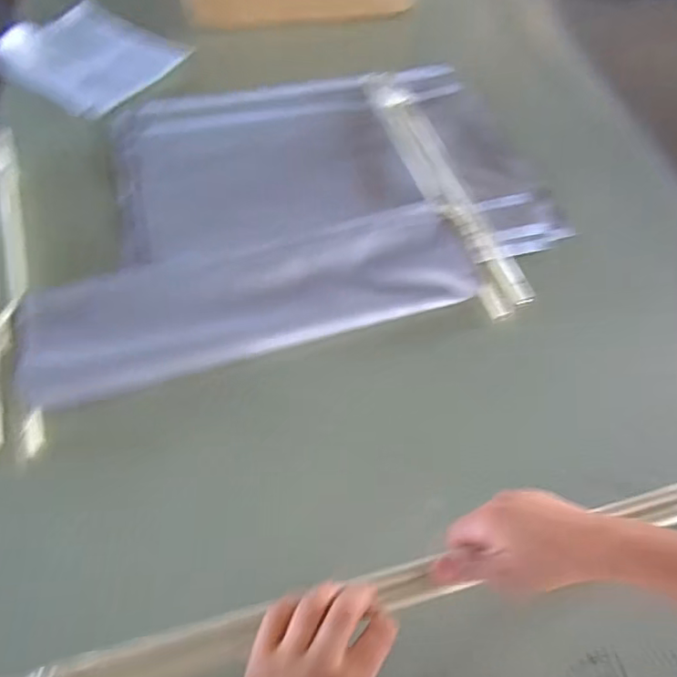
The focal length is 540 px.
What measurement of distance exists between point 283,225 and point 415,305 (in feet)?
0.824

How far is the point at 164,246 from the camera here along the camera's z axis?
0.880m

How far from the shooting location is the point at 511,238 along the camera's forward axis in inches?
33.23

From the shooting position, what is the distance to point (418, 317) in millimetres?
836

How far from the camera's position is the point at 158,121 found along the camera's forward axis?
3.305 feet

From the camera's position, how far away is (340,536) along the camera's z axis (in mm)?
834

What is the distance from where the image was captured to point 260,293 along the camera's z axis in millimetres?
819

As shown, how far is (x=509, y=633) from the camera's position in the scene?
553mm

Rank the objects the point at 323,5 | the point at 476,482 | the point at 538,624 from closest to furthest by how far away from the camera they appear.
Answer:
the point at 538,624, the point at 476,482, the point at 323,5

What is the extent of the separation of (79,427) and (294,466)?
298 millimetres

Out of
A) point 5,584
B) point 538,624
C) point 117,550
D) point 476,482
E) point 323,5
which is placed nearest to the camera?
point 538,624

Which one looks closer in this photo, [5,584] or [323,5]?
[5,584]

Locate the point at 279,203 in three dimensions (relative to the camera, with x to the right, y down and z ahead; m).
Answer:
(-0.093, -0.219, 0.918)

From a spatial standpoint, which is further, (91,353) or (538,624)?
(91,353)

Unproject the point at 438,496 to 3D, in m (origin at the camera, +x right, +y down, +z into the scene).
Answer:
(0.161, 0.253, 0.837)

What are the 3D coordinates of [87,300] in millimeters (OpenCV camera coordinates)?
(-320, -47, 741)

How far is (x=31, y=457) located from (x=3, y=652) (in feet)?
0.704

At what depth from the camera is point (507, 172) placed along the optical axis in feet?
3.307

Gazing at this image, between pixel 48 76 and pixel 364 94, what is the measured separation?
0.605m

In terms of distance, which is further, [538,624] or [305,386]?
[305,386]

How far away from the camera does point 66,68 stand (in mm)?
1151

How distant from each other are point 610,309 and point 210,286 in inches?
22.75

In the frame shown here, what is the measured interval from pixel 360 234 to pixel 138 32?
0.774 m
